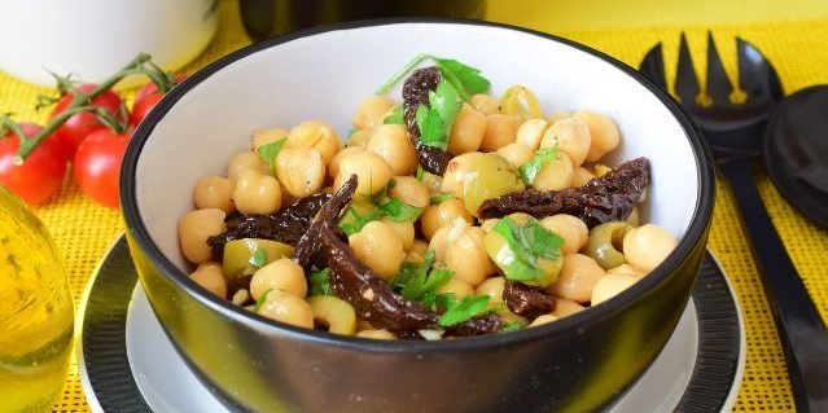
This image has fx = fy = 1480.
- Under 70 centimeters from the camera, the cherry tomato seen at column 101, row 165? Write 1 for yes and 0 for no.
- 1
- how far apart the bowl rim seen at column 401, row 343 and the pile of chickpeas seen at column 436, row 223
- 8.4 centimeters.
- Does the camera see the pile of chickpeas seen at column 436, row 223 at a greater distance than the bowl rim seen at column 401, row 343? Write 1 for yes and 0 for no.
- 1
- Estimate the distance between the camera and the chickpea seen at column 379, row 249.
- 36.2 centimeters.
